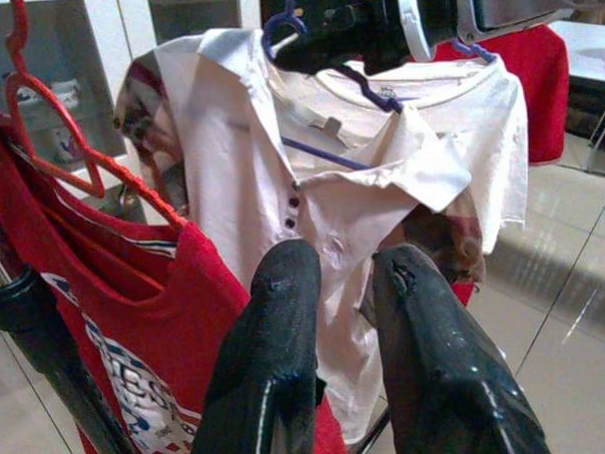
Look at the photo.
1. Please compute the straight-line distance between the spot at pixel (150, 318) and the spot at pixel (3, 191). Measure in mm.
109 millimeters
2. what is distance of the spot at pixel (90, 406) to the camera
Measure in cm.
33.3 centimeters
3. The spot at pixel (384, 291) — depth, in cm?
8.5 centimeters
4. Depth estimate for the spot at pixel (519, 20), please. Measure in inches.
9.5 inches
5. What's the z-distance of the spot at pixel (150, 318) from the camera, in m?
0.232 meters
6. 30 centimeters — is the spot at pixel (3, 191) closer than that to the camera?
yes
